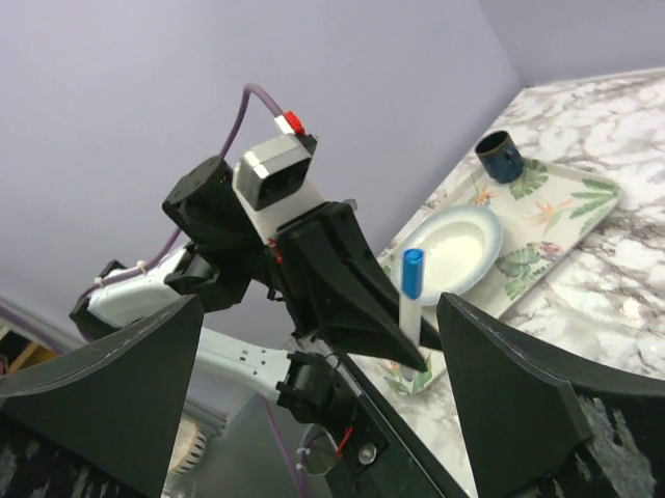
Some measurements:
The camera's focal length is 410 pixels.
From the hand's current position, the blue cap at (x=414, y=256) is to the right.
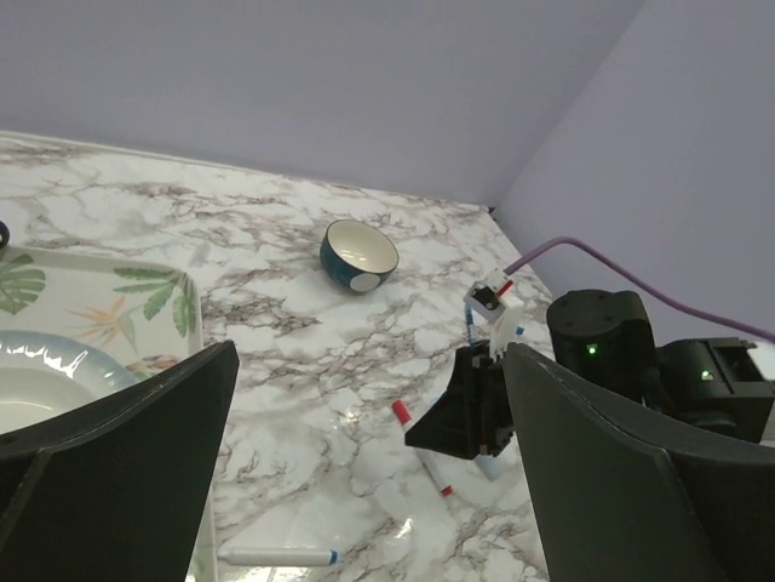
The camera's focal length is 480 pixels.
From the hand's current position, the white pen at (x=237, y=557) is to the left.
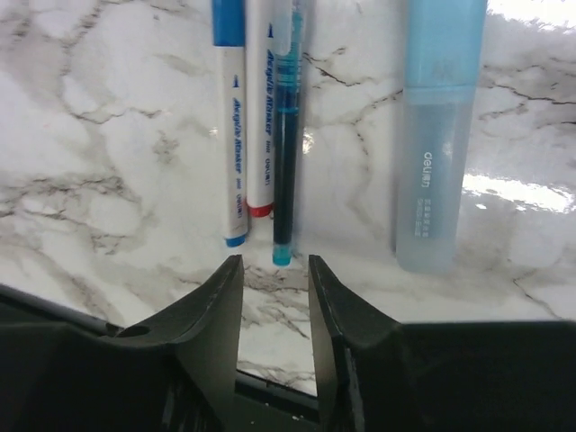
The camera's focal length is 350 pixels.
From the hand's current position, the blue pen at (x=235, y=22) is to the left.
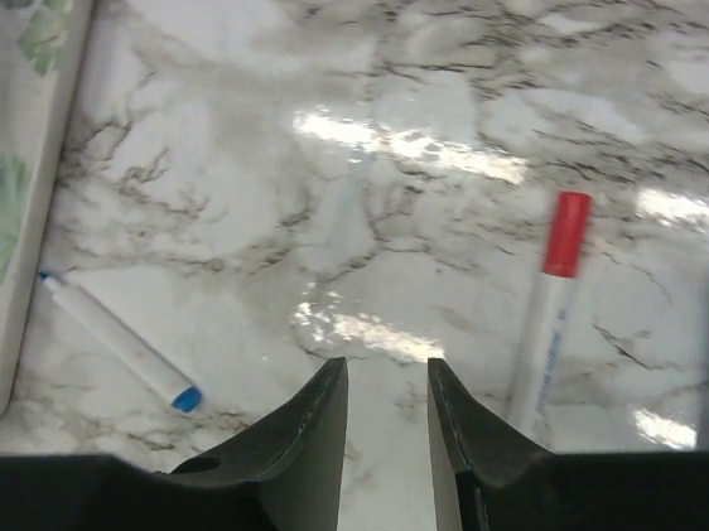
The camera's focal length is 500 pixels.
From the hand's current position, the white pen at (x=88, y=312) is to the left.
